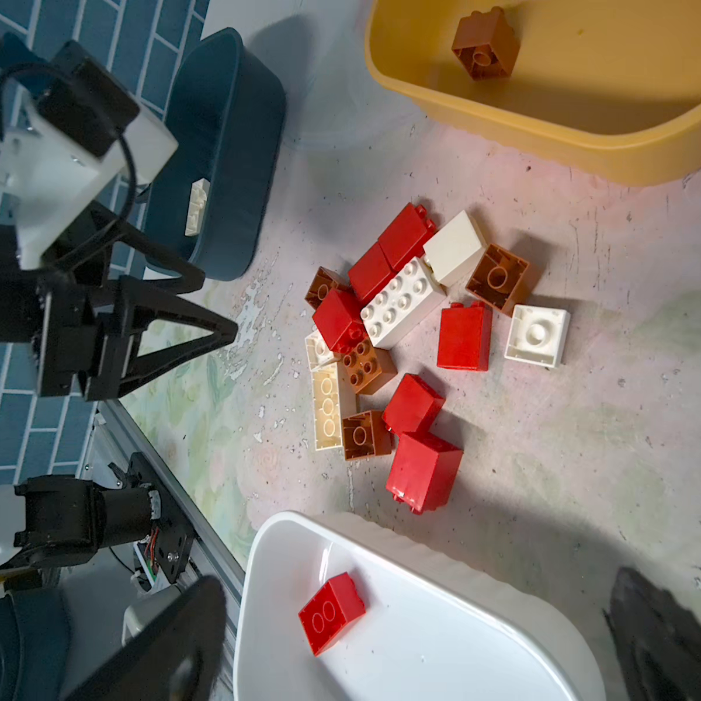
<question>The arm sets a ruler down so it separates the red lego at pixel 333,609 from the brown lego at pixel 485,45. Which side of the ruler is the brown lego at pixel 485,45 on in the image, right or left?</question>
<answer>right</answer>
<question>A curtain drawn across the picture starting from the left side would cover which first, the red lego at pixel 333,609 or the brown lego at pixel 485,45?</question>
<answer>the red lego</answer>
